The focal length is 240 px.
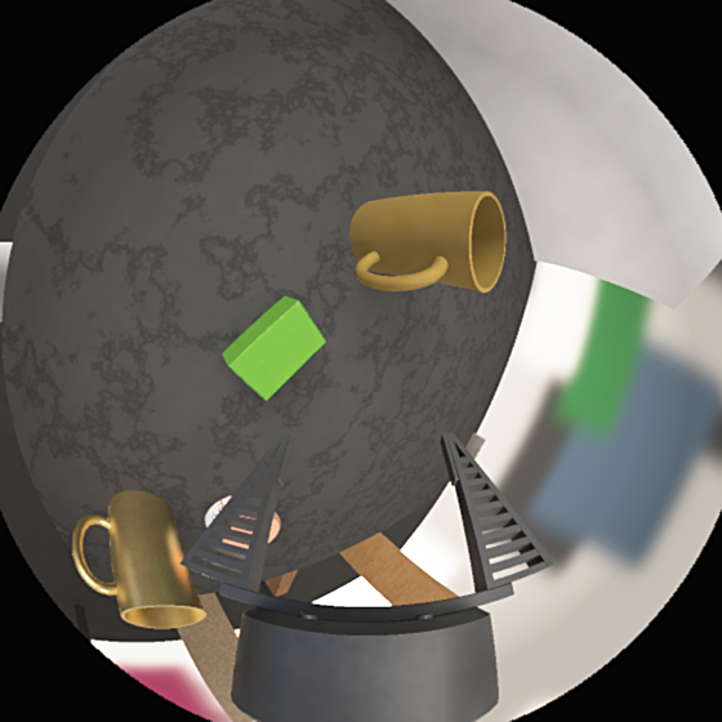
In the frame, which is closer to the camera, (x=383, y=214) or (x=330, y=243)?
(x=383, y=214)

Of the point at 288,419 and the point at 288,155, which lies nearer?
the point at 288,155

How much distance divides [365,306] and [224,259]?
14.2 centimetres

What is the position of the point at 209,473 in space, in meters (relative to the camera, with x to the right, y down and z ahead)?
(-0.145, 0.108, 0.183)

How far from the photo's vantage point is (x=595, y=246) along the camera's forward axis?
39.8cm

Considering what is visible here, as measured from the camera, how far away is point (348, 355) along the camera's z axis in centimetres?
25.0

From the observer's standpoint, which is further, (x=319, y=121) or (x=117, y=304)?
(x=319, y=121)

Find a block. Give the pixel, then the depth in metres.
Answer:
(273, 347), 0.161 metres

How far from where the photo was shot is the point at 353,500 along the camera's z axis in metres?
0.378

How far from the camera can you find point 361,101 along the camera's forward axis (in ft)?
0.450

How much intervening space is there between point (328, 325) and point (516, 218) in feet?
1.919

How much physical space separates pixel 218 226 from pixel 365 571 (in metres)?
2.449

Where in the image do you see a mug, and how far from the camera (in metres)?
(429, 239), 0.141 metres

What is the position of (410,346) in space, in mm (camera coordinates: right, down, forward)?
(66, -20, 317)

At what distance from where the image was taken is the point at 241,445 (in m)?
0.199

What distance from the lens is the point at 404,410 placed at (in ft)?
1.204

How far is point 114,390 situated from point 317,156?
238 mm

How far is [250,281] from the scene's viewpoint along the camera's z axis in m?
0.159

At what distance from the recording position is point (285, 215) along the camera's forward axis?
155 mm
